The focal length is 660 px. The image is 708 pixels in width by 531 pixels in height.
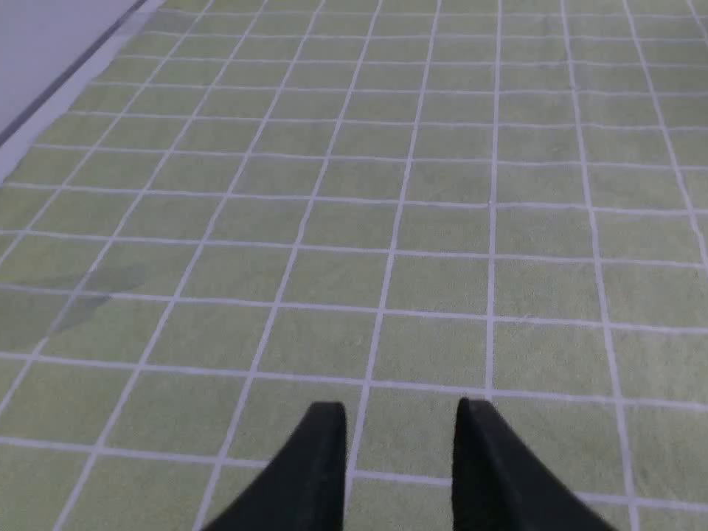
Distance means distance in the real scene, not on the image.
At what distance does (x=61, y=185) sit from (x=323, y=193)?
0.528 ft

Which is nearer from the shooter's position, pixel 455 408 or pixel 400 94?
pixel 455 408

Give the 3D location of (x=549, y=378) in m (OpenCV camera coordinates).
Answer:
(0.080, 0.047, 0.272)

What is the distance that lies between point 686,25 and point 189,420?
0.456 m

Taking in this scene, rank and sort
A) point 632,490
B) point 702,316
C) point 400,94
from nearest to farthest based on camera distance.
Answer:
point 632,490 → point 702,316 → point 400,94

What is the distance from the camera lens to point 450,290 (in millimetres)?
313

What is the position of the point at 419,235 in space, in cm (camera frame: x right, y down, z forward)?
(3.4, -1.6, 34.5)

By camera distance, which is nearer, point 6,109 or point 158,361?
point 158,361

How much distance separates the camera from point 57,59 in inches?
20.14

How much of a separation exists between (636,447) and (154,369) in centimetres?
20.0

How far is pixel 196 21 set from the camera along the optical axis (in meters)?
0.575

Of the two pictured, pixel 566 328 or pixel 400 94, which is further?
pixel 400 94

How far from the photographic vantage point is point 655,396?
26.2 centimetres

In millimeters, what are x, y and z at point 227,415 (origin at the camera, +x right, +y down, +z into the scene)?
(-51, 61, 273)

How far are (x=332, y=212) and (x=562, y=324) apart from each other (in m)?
0.139

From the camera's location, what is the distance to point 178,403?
0.279 metres

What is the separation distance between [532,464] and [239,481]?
0.594 feet

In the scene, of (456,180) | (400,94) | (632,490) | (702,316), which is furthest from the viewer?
(400,94)

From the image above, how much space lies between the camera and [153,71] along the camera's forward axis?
0.513 m

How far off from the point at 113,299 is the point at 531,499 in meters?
0.284

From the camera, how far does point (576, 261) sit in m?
0.321

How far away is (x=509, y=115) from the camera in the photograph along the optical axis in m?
0.423

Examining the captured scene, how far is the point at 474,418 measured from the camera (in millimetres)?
105
